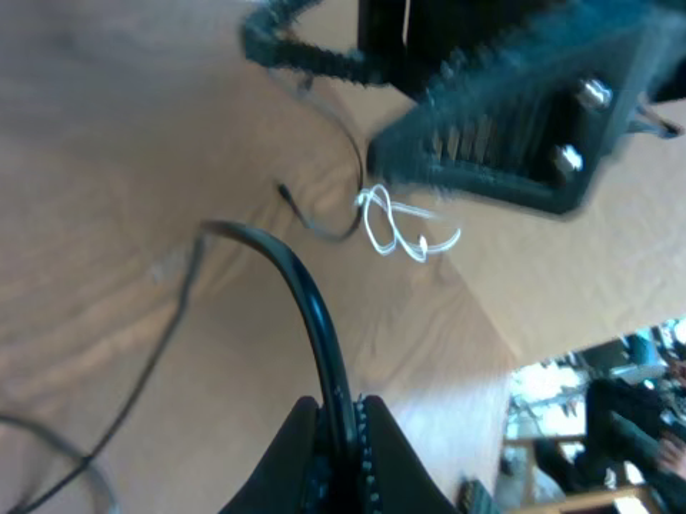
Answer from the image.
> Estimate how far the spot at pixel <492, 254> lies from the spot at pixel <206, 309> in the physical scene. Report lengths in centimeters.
56.8 cm.
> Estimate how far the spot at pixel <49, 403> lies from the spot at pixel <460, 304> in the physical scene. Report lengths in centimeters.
66.3 cm.
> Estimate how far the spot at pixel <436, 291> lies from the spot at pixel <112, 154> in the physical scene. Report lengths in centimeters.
53.4 cm.
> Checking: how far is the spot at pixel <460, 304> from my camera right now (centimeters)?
82.7 cm.
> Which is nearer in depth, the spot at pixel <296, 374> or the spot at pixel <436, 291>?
The spot at pixel <296, 374>.
